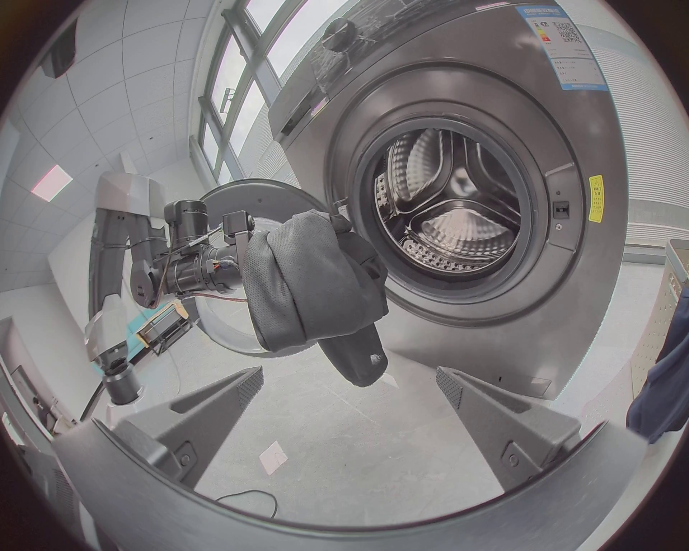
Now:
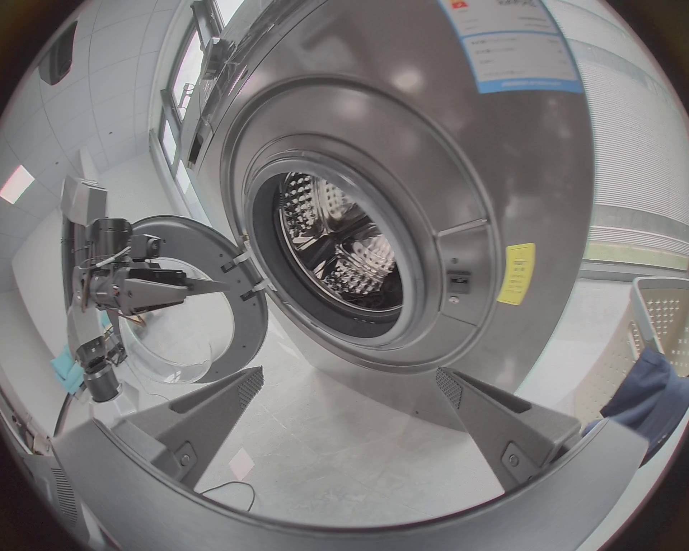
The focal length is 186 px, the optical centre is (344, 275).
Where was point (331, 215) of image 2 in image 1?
[401, 198]
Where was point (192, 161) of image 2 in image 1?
[284, 134]
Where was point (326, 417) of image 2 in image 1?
[400, 395]
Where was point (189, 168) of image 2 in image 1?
[277, 144]
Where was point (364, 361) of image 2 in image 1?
[458, 321]
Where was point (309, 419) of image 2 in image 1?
[381, 398]
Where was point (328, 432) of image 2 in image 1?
[403, 410]
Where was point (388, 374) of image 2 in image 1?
[484, 330]
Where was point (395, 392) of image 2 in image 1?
[483, 356]
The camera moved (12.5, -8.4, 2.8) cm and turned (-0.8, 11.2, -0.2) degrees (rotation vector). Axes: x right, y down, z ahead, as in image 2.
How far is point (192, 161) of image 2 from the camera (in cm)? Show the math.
In image 1: (284, 134)
Lens distortion: too large to triangulate
Estimated depth ≈ 29.6 cm
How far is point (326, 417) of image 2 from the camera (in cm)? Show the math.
In image 1: (400, 395)
Lens distortion: too large to triangulate
Estimated depth ≈ 49.4 cm
